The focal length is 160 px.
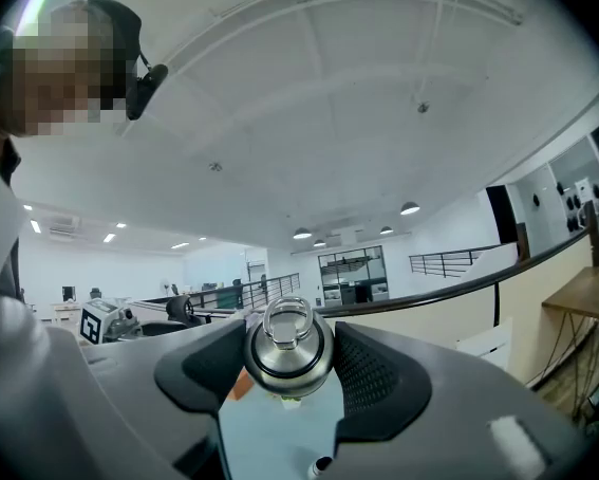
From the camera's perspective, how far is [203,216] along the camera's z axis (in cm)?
304.2

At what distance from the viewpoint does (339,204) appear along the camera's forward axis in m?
5.304

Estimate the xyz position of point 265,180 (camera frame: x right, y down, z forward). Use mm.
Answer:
(-793, -1422, 3598)

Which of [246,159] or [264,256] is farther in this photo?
[264,256]

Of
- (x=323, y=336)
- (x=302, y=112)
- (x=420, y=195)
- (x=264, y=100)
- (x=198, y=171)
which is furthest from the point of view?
(x=420, y=195)

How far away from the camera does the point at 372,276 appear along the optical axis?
265.24 inches

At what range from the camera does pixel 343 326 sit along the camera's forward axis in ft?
0.278

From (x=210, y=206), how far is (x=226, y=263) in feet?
10.792

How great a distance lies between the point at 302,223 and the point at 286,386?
245.40 inches

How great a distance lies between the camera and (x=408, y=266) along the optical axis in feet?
20.034

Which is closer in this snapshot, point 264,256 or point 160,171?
point 160,171

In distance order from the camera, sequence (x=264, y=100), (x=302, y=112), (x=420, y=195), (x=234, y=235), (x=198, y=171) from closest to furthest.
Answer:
(x=264, y=100), (x=302, y=112), (x=198, y=171), (x=234, y=235), (x=420, y=195)

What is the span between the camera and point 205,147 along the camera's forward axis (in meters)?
2.321

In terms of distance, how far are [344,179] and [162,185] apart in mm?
4102

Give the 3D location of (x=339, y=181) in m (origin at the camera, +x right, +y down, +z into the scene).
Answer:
(1.084, -1.580, 4.101)

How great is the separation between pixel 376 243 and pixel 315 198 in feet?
13.011

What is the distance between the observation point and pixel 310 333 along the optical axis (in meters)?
0.088

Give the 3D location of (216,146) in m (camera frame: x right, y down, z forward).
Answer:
(-1.451, -1.662, 2.373)

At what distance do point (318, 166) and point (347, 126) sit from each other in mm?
1116

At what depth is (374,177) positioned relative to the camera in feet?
13.304

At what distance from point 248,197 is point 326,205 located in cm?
257.8

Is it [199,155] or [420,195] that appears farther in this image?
[420,195]

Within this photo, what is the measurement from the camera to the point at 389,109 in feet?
7.030
